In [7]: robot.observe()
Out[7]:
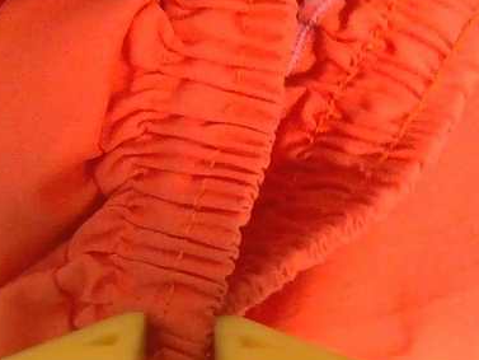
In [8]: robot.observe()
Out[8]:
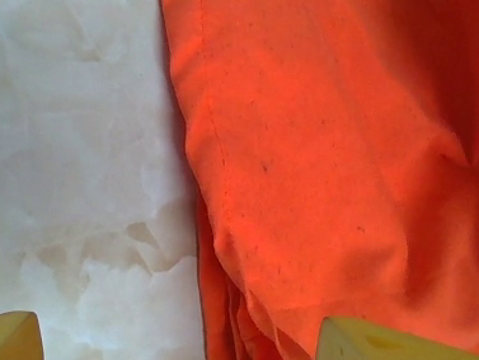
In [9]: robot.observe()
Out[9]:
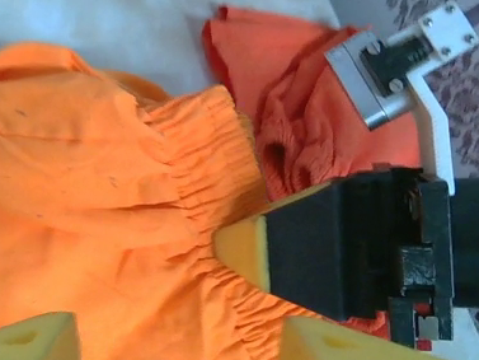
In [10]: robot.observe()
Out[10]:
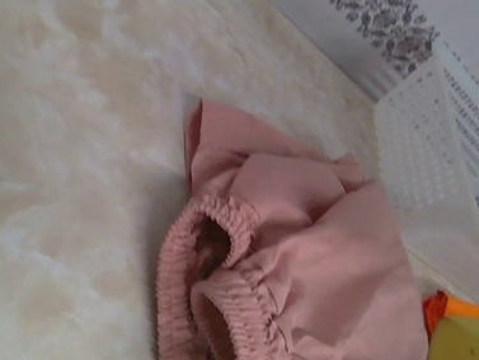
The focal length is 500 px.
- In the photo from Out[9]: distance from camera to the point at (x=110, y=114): 0.196 m
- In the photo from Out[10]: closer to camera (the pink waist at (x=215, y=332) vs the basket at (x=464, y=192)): the pink waist
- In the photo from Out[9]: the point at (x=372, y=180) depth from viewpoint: 0.216 m
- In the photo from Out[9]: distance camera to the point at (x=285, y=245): 0.222 m
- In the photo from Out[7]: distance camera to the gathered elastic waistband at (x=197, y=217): 0.092 m
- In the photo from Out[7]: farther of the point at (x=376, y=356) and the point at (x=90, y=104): the point at (x=376, y=356)
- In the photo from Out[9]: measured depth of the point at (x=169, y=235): 0.231 m
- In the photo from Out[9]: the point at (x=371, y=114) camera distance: 0.217 m
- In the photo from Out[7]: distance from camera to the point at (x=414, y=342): 0.123 m
